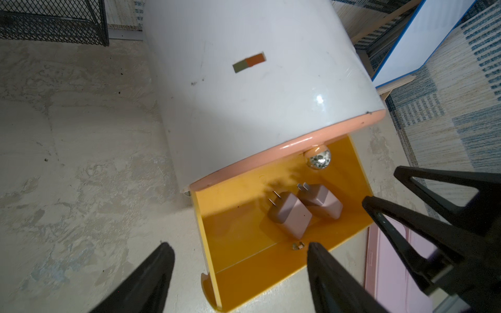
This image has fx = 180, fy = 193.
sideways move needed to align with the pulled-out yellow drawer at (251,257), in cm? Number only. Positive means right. 1
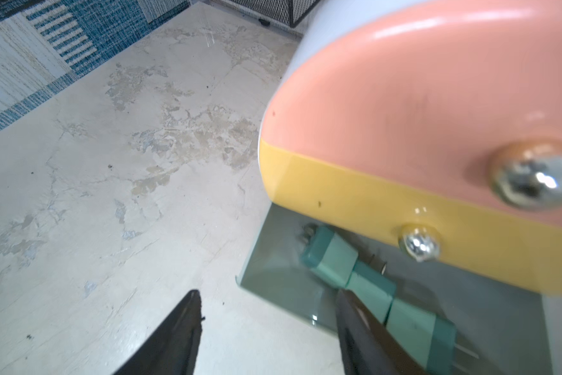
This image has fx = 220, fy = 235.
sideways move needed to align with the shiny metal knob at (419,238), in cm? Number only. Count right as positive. 9
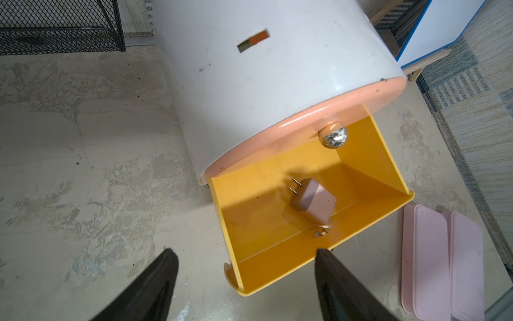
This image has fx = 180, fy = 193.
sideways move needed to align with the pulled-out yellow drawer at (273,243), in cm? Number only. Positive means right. 3
